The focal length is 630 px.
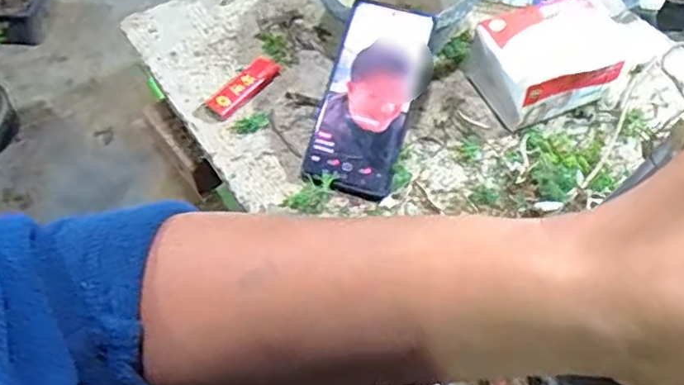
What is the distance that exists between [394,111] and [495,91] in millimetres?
105

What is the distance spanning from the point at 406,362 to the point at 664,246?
10.3cm

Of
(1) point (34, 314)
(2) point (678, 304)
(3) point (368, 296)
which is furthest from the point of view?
(1) point (34, 314)

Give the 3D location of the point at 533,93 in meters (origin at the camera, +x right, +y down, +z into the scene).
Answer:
(0.166, -0.085, 0.524)

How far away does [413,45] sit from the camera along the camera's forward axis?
20.67 inches

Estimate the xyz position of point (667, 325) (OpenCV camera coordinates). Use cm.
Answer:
(8.6, 3.5, 15.9)

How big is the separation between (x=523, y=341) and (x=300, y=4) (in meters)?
0.55

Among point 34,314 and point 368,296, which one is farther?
point 34,314

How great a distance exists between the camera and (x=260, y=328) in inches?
9.75

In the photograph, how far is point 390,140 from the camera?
529 mm

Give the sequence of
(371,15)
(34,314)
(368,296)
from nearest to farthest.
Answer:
(368,296) < (34,314) < (371,15)

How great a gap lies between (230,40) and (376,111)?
0.20 m

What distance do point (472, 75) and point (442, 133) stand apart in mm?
73

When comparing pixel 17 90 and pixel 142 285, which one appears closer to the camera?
pixel 142 285

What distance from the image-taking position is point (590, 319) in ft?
0.57

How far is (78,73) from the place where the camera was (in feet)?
5.28

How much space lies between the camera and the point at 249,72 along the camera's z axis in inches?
24.07

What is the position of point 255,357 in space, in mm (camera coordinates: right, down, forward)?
(-33, 65, 257)

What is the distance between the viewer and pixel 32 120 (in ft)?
4.87

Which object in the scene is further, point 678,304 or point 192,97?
point 192,97

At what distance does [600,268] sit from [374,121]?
37.2 centimetres

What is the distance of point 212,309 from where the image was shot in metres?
0.25

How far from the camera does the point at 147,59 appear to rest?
0.62m
